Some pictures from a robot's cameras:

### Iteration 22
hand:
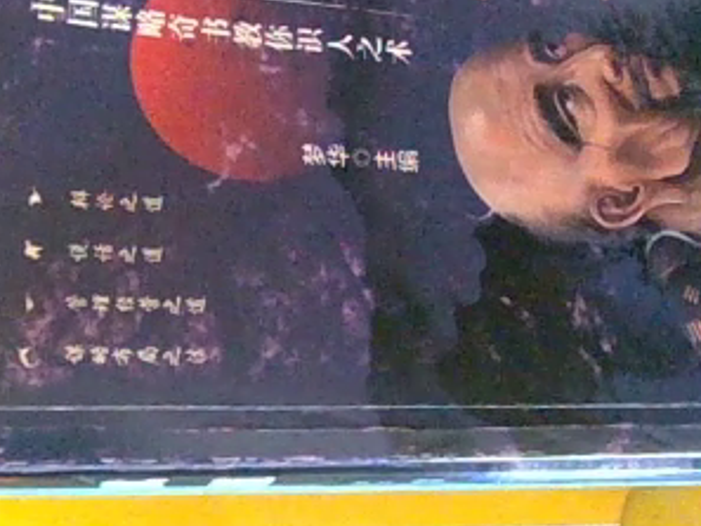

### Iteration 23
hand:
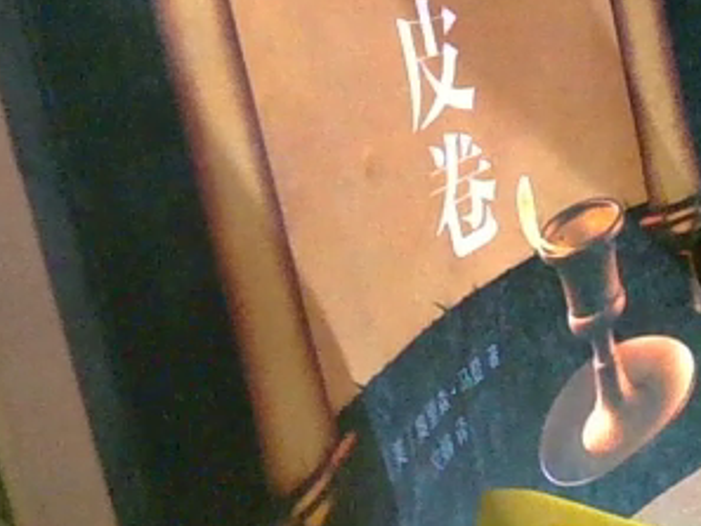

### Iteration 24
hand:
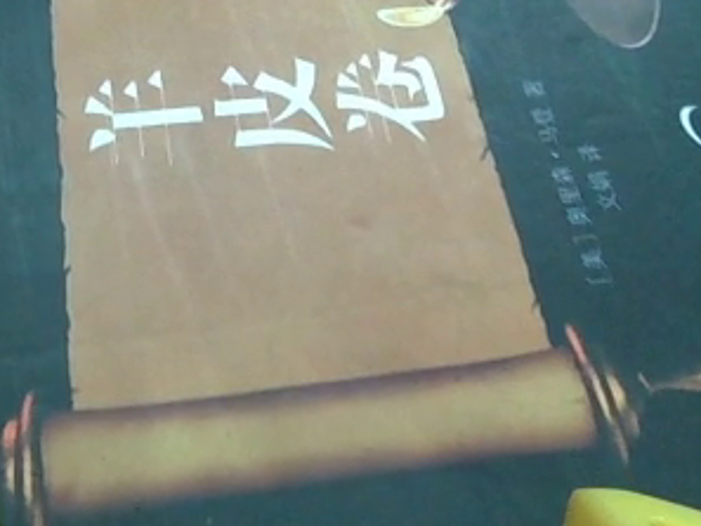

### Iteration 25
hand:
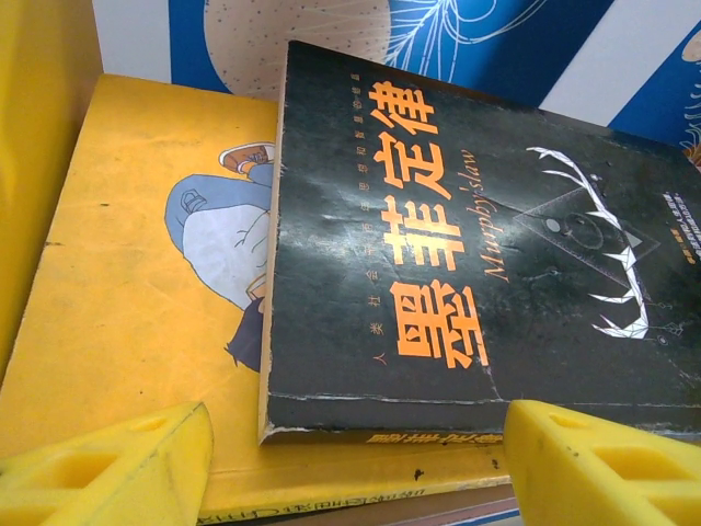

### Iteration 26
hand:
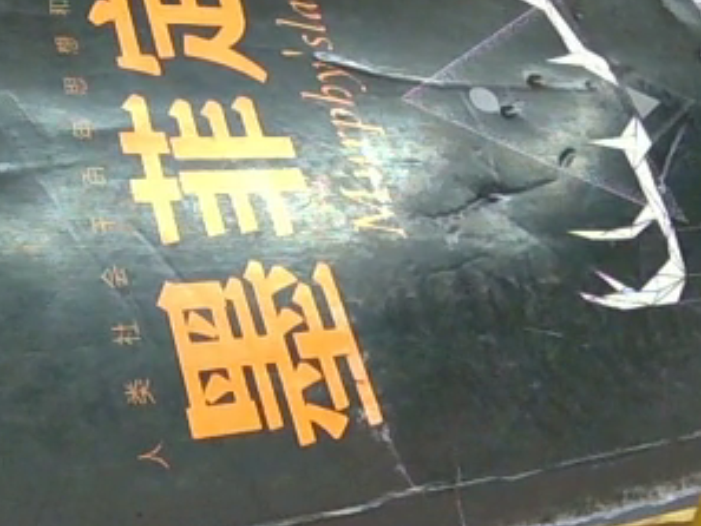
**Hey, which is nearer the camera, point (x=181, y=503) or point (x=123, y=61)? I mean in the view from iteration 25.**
In the comparison between point (x=181, y=503) and point (x=123, y=61), the closer to the camera is point (x=181, y=503).

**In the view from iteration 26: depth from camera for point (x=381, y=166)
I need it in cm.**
Looking through the camera, point (x=381, y=166) is about 15.2cm away.

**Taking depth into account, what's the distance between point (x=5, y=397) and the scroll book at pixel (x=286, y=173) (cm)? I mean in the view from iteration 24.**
The real-world distance between point (x=5, y=397) and the scroll book at pixel (x=286, y=173) is approximately 4.5cm.

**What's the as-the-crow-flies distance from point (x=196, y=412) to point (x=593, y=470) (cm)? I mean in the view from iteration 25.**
The segment joining point (x=196, y=412) and point (x=593, y=470) has a length of 7.1cm.

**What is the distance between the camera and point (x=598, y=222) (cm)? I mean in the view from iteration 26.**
In camera coordinates, point (x=598, y=222) has a depth of 16.3cm.

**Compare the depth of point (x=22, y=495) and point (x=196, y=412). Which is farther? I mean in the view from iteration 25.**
As for point (x=22, y=495) and point (x=196, y=412), the farther away is point (x=196, y=412).

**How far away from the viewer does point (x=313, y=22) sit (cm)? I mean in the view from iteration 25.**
Looking through the camera, point (x=313, y=22) is about 38.7cm away.

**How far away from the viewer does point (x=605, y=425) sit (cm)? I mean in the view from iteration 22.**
The distance between the lens and point (x=605, y=425) is 16.2cm.

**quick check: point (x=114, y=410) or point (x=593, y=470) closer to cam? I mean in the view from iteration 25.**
Depth-wise, of point (x=114, y=410) and point (x=593, y=470), the nearer is point (x=593, y=470).

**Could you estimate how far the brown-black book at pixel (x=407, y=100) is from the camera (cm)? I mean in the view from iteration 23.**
The image puts the brown-black book at pixel (x=407, y=100) at a depth of 10.7cm.

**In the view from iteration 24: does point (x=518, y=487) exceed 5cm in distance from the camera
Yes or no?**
Yes.

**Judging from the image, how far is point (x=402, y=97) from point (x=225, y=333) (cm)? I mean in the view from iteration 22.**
Going straight from point (x=402, y=97) to point (x=225, y=333) covers 5.4cm.

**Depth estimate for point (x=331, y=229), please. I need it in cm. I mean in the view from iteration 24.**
Looking through the camera, point (x=331, y=229) is about 12.0cm away.

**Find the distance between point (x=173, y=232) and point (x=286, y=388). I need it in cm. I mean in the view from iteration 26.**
The estimated distance from point (x=286, y=388) to point (x=173, y=232) is 2.7cm.

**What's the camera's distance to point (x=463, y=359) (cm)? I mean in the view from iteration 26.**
From where the picture was taken, point (x=463, y=359) is about 13.7cm away.

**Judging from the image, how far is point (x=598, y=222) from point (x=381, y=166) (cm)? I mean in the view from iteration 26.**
Taking depth into account, point (x=598, y=222) and point (x=381, y=166) are 4.0cm apart.

